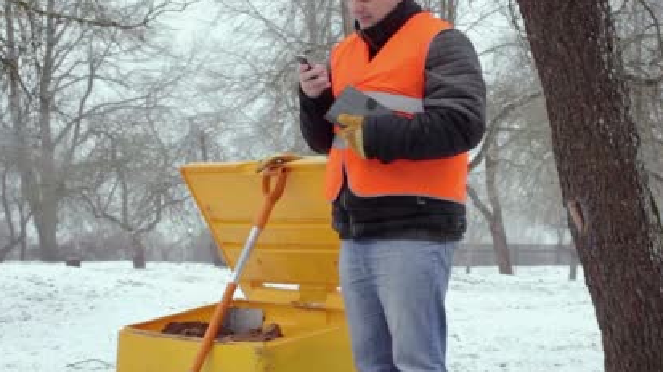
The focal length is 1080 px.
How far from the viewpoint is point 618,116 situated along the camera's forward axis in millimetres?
5319

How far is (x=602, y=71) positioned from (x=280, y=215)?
6.78 feet

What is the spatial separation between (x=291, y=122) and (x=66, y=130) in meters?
8.94

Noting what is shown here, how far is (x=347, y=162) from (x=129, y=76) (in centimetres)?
3076

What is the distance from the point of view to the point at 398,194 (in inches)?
132

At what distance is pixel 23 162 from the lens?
30.5 m

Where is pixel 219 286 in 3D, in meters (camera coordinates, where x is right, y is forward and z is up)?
(-1.78, 17.02, -1.59)

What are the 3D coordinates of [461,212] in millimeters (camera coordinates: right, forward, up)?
(412, 3415, -84)

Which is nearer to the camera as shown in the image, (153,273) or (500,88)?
(153,273)

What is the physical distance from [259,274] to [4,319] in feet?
30.2

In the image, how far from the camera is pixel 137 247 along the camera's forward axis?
101ft

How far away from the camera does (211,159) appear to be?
3123 cm

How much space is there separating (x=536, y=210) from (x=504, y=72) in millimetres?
14071

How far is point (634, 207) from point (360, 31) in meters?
2.32

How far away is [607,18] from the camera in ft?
17.6

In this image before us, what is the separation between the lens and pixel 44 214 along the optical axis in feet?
103

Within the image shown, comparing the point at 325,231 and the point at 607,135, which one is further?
the point at 607,135

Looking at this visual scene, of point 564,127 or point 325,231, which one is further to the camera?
point 564,127

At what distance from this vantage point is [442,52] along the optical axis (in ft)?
11.0

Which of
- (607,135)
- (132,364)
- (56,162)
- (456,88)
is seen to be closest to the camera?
(456,88)

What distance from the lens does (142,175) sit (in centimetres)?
3108

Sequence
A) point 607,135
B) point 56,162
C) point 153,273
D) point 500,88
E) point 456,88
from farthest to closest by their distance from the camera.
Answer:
point 56,162
point 500,88
point 153,273
point 607,135
point 456,88

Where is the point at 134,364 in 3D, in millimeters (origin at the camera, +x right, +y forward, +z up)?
(-707, 3842, -641)
